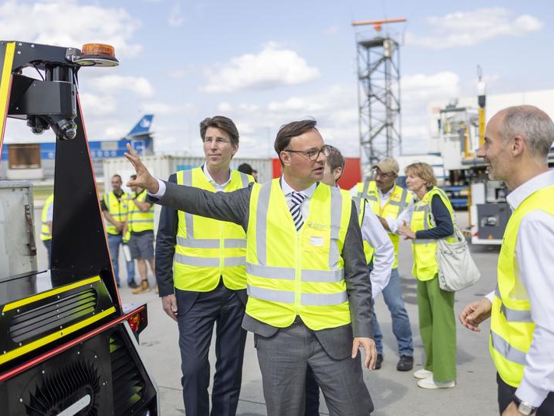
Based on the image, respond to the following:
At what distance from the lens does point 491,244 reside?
1246 cm

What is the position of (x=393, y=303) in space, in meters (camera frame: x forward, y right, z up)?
(4.95, 1.03, -0.84)

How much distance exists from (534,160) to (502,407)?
93cm

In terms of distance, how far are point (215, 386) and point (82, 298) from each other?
1214 millimetres

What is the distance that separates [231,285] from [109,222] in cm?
628

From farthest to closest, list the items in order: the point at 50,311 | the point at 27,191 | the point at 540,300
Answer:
the point at 27,191 > the point at 50,311 > the point at 540,300

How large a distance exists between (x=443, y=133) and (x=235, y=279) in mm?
13212

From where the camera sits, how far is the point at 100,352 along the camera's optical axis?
263cm

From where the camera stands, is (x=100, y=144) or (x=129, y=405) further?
(x=100, y=144)

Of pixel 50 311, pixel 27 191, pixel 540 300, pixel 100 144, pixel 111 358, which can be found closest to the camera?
pixel 540 300

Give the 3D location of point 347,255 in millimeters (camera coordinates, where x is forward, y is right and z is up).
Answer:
(2611, 331, -222)

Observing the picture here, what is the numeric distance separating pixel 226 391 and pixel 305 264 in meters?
1.34

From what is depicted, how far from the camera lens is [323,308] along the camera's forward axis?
8.20ft

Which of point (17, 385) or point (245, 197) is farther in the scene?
point (245, 197)

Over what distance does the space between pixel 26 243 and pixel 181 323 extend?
1.03m

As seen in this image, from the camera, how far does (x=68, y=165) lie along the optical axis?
2.77 m

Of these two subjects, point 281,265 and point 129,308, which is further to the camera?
point 129,308

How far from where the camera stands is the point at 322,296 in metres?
2.50

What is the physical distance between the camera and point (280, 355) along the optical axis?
98.6 inches

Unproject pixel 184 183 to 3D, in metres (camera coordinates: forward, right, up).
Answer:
(3.55, -0.59, 0.15)

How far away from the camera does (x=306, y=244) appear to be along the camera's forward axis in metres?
2.51

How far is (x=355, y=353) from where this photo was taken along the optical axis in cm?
253

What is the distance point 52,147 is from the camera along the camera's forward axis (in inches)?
754
